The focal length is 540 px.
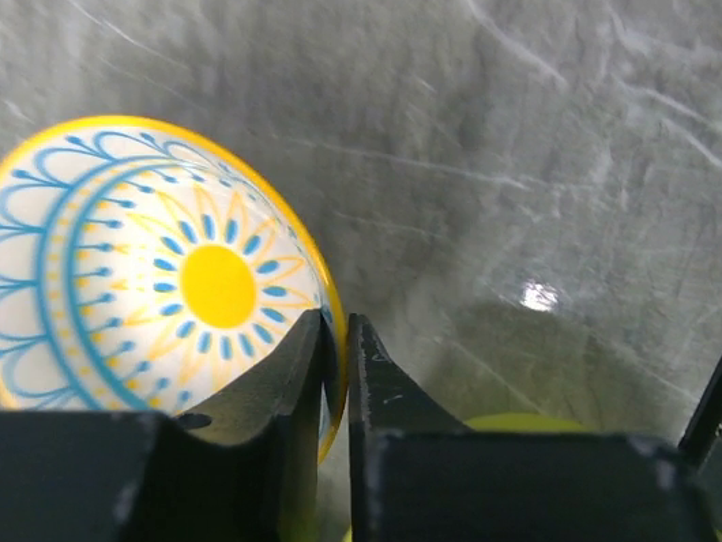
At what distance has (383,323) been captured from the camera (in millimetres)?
196

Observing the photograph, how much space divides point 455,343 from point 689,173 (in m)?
0.093

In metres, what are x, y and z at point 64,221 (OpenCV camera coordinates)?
(-0.096, -0.016, 0.172)

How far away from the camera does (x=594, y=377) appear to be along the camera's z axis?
187 millimetres

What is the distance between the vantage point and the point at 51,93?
0.644 ft

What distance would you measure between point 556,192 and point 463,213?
3.1 cm

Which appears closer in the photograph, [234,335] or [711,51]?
[711,51]

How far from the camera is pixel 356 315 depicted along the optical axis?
0.140 m

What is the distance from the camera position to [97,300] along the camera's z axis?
188mm

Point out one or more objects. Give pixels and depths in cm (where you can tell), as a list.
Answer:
- lime green bowl [526, 424]
- cream bowl [150, 278]: 19.0 cm

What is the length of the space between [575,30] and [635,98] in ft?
0.092

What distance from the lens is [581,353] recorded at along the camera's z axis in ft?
0.608

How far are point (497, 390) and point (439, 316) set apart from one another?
35 millimetres

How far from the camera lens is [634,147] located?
166mm

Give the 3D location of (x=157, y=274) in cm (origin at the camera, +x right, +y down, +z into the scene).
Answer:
(-7.3, 0.1, 19.0)

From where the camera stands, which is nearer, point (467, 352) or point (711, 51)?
point (711, 51)

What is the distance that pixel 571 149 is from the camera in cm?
16.9

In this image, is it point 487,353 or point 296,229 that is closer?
point 296,229
